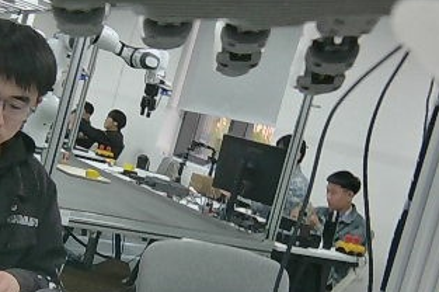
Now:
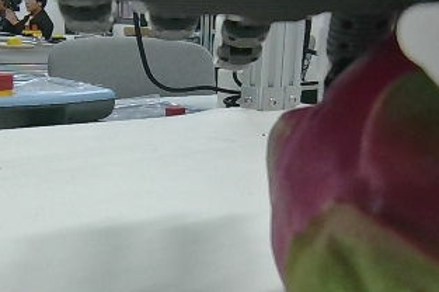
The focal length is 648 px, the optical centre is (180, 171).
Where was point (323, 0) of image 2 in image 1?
on the gripper
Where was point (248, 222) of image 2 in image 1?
out of view
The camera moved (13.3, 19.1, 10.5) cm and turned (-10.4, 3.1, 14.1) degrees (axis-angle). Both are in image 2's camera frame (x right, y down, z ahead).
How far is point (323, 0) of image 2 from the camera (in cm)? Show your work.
Match in image 1: it moves with the camera, so can't triangulate
Depth by eye ≈ 9.4 cm
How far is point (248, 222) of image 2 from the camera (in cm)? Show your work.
Match in image 1: out of view, so can't triangulate
Depth by eye ≈ 31.8 cm
